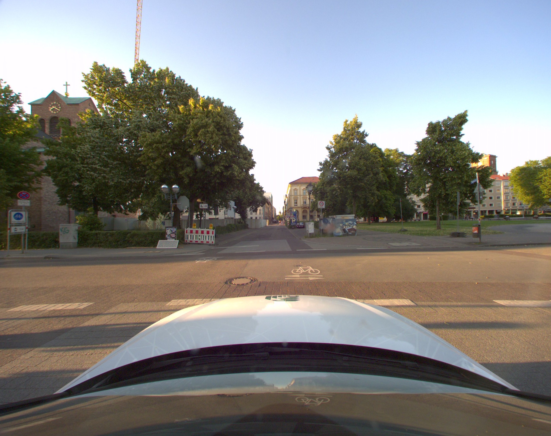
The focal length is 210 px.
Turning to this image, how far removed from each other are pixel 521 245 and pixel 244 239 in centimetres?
1759

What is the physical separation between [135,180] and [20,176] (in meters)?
28.5

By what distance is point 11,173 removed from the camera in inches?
1102

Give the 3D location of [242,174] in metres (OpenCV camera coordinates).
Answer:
(-2.62, -3.03, 14.81)

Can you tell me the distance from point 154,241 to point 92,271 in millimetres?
6281

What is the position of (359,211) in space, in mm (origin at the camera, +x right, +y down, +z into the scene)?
(14846, -906, 38062)

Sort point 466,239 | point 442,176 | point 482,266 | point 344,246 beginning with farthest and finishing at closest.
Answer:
point 442,176
point 466,239
point 344,246
point 482,266

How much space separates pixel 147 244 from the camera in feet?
41.3

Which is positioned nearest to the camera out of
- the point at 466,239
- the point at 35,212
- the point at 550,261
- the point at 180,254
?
the point at 550,261

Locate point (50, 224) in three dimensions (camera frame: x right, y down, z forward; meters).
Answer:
(-46.85, 1.56, 42.19)

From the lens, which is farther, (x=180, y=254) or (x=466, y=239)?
(x=466, y=239)

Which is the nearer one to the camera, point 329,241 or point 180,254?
point 180,254

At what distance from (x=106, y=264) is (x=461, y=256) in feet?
42.8

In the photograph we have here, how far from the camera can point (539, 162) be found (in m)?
74.8

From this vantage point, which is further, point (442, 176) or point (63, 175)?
point (63, 175)

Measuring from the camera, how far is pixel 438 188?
17083 millimetres

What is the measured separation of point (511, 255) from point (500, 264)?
2.21 m

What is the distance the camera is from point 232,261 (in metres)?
7.42

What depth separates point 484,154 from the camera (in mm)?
14585

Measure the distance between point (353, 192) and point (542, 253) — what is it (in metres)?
22.4

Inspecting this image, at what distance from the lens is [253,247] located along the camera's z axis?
463 inches

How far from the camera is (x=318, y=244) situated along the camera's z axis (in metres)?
12.1

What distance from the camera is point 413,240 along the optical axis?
12662 mm
